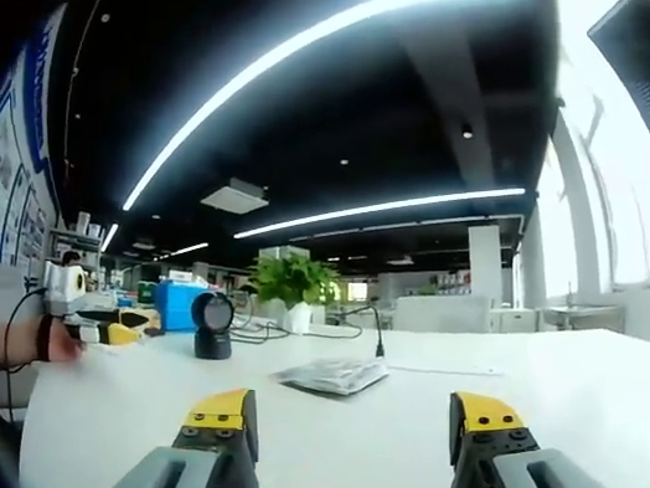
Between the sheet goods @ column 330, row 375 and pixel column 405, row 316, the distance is 3 ft.
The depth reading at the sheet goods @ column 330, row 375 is 1 ft.
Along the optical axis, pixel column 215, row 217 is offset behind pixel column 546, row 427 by 17 ft.
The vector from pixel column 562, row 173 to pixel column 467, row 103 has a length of 4 ft.
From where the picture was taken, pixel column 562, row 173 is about 6 ft away.
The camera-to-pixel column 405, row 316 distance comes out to 4 ft.
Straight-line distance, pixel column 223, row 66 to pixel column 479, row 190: 12 ft.
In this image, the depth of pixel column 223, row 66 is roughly 6 ft.
